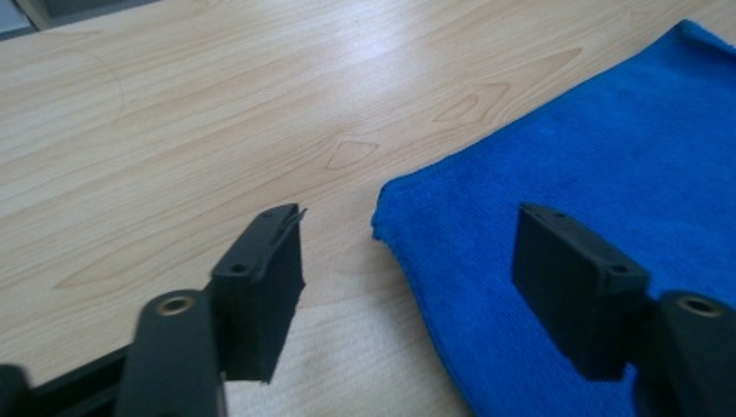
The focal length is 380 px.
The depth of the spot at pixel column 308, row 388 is 14.0cm.
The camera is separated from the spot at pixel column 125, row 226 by 17.0cm.
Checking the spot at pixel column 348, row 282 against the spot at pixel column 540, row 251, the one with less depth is the spot at pixel column 540, row 251.
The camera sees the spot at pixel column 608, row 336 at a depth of 7.0cm.
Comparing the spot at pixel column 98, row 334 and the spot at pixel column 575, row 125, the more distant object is the spot at pixel column 575, row 125.
